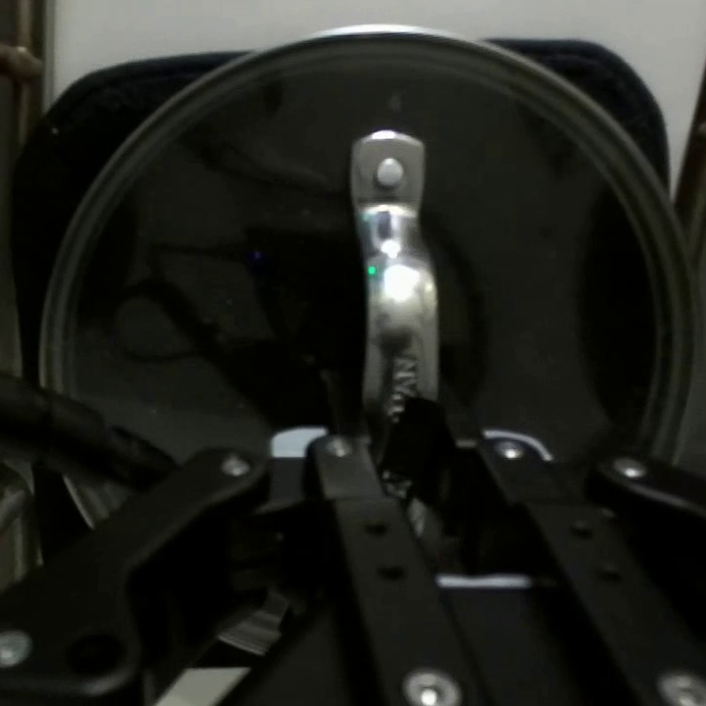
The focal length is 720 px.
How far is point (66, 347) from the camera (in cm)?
20.1
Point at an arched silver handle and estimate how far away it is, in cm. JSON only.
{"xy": [403, 294], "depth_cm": 16.4}
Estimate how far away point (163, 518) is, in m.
0.108
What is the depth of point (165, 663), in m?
0.107
